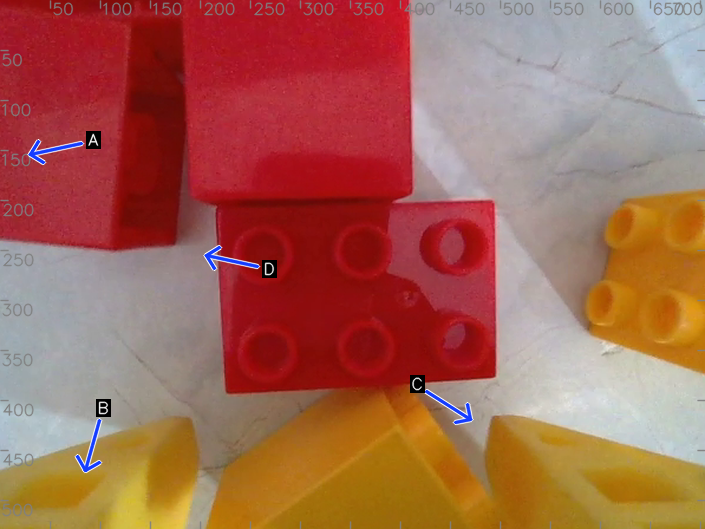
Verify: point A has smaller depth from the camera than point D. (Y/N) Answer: Y
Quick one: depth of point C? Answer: approx. 0.103m
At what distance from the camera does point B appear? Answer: approx. 0.068m
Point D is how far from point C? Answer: approx. 0.067m
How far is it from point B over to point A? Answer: approx. 0.047m
